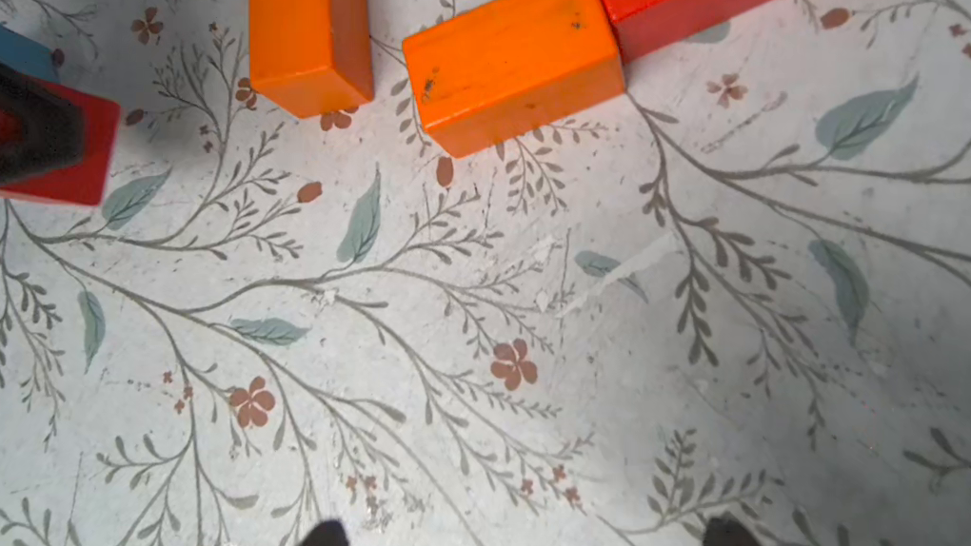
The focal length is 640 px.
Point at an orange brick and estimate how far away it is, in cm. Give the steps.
Pixel: (311, 33)
Edge pixels: (249, 12), (367, 4)
Size in the image = √((367 − 249)² + (12 − 4)²) = 118 px
Real size ≈ 3.7 cm
Distance = focal length × real size / size in the image = 640 × 3.7 / 118 = 20.1 cm
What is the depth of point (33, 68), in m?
0.247
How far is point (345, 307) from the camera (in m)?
0.208
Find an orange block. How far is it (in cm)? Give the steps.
Pixel: (521, 61)
Edge pixels: (416, 102), (609, 25)
Size in the image = √((609 − 416)² + (102 − 25)²) = 208 px
Real size ≈ 5.9 cm
Distance = focal length × real size / size in the image = 640 × 5.9 / 208 = 18.2 cm
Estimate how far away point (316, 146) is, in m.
0.224
